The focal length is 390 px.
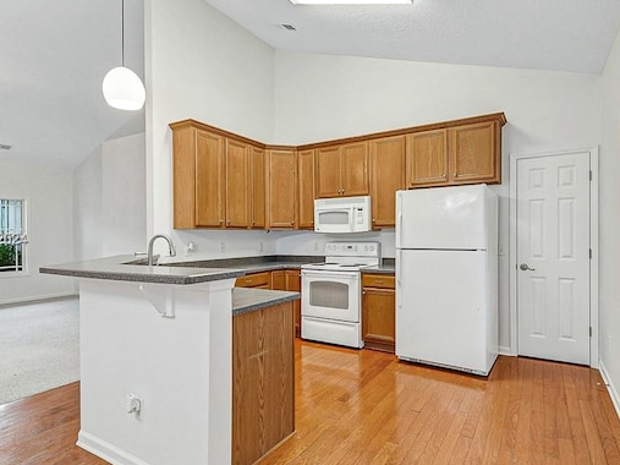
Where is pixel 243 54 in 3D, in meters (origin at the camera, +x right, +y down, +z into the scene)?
(-0.85, -2.31, 5.12)

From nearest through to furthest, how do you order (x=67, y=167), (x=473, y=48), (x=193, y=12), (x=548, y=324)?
(x=473, y=48), (x=548, y=324), (x=193, y=12), (x=67, y=167)

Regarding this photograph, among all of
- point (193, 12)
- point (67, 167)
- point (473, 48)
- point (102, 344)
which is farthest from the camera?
point (67, 167)

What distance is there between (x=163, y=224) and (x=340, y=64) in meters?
3.06

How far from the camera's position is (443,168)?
3.93 meters

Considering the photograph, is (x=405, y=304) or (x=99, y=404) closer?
(x=99, y=404)

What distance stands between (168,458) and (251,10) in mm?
3724

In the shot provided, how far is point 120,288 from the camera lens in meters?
2.06

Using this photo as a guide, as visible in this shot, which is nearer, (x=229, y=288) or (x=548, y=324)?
(x=229, y=288)

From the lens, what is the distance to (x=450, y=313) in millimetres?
3406

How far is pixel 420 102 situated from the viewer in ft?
14.6

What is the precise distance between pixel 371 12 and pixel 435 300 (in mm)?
2418

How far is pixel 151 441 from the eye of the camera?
1.94 meters

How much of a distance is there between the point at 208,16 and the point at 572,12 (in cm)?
372

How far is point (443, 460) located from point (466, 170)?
8.82 feet

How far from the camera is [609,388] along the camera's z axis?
2.89 metres

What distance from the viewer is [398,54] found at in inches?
143

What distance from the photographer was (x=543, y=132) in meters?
3.68

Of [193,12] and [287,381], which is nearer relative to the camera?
[287,381]

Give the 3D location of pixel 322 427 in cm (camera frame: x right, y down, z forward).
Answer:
(8, 124, 242)

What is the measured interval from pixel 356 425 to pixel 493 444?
81cm

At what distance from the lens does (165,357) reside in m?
1.86

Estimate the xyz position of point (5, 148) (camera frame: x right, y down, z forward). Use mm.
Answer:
(-5186, -1422, 6820)
